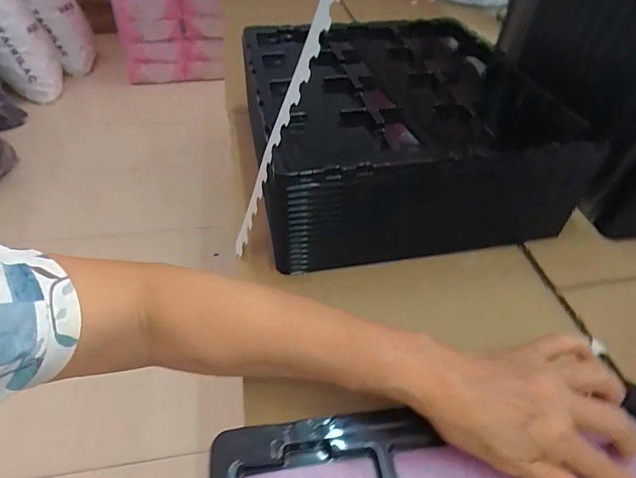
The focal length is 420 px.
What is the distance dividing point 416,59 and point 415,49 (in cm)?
1.9

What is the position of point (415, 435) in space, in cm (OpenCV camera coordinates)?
(7.0, 14.1, 29.9)

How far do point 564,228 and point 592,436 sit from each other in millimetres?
254

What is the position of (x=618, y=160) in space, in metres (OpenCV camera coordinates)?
(0.323, -0.084, 0.447)

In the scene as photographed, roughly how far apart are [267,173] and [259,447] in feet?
0.751

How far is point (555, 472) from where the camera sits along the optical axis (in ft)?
0.860

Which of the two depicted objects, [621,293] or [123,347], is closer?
[123,347]

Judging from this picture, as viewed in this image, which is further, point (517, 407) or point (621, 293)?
point (621, 293)

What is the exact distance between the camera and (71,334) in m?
0.248

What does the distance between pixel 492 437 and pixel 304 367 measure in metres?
0.131

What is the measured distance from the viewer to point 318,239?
0.410m

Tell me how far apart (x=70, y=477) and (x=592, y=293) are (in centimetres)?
107.9

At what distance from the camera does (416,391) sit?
0.280 meters

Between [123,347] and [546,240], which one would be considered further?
[546,240]

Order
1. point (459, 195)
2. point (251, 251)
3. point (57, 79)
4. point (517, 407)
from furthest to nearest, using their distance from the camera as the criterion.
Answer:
point (57, 79) → point (251, 251) → point (459, 195) → point (517, 407)

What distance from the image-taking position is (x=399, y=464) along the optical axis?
0.288 m

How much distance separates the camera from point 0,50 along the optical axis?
1.778 metres

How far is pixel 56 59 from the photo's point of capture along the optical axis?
1.996m

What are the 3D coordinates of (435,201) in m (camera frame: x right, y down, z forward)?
(0.112, -0.036, 0.398)

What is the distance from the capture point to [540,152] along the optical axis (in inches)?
15.13

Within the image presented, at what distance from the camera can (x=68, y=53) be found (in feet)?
6.700

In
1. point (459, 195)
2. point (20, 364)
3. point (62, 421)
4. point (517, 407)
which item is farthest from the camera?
point (62, 421)

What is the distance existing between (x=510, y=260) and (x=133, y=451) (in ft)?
3.115
